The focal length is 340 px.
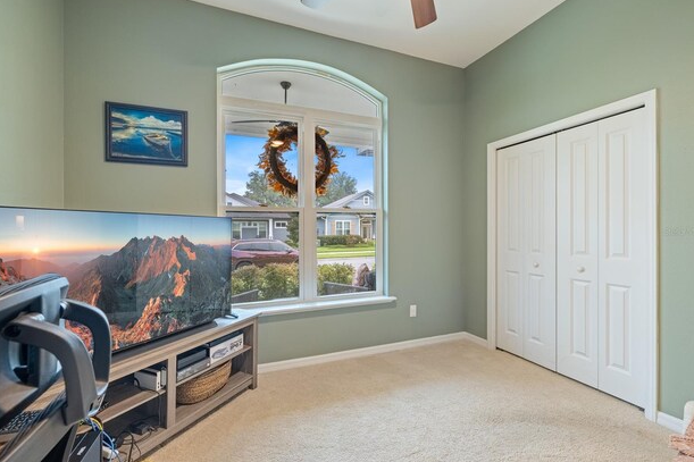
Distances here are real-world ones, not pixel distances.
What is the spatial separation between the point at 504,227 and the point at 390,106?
5.35 ft

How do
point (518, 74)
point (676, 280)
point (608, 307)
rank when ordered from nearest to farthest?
point (676, 280) → point (608, 307) → point (518, 74)

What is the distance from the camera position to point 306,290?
3104 millimetres

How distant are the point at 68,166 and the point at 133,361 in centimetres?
152

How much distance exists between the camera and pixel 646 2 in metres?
2.19

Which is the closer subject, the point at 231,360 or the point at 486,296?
the point at 231,360

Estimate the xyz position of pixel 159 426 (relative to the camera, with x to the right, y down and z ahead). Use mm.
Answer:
(-1023, 1066, 1815)

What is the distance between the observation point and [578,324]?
2.65m

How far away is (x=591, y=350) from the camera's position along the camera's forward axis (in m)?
2.55

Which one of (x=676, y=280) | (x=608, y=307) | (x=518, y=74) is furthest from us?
(x=518, y=74)

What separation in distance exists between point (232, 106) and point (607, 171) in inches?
115

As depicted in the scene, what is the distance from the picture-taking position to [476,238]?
3554 millimetres

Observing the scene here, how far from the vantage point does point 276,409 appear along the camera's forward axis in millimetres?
2208

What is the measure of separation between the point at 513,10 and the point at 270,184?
2.47 m

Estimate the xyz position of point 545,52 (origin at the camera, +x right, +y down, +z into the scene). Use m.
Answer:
(1.66, -1.49, 2.85)

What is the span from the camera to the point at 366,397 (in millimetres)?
2376

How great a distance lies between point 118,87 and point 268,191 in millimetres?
1300

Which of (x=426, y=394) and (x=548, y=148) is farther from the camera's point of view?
(x=548, y=148)

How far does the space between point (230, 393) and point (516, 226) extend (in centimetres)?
279

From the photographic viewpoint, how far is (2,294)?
50 centimetres

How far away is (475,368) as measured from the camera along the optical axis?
2894 mm

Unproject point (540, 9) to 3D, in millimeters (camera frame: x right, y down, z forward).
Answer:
(1573, -1805, 2780)

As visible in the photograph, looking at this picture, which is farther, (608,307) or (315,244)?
(315,244)
